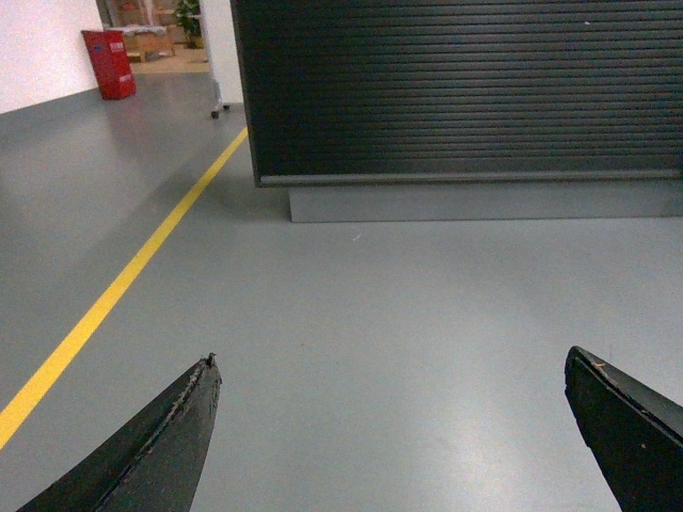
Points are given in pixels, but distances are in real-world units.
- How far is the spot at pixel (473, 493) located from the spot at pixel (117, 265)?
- 1.130 metres
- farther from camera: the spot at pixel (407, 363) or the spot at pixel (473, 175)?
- The spot at pixel (473, 175)
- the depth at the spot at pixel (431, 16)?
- 1.120 metres
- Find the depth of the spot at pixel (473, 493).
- 0.674 metres
